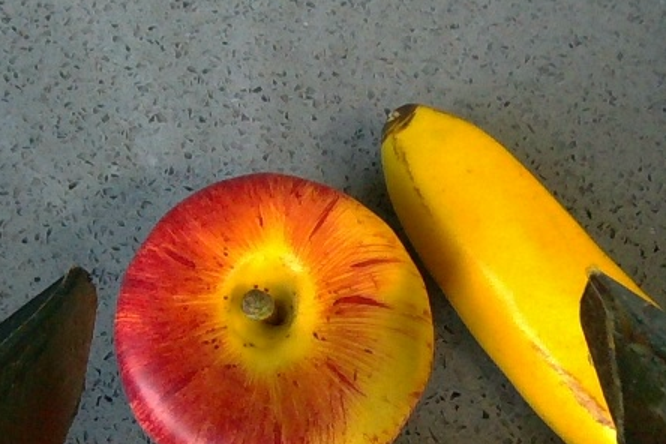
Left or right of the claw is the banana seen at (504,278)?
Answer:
right
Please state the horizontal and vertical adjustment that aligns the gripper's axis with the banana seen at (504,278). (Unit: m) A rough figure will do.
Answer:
right by 0.05 m, down by 0.03 m
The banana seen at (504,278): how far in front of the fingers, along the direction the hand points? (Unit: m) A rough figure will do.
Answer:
roughly 0.04 m
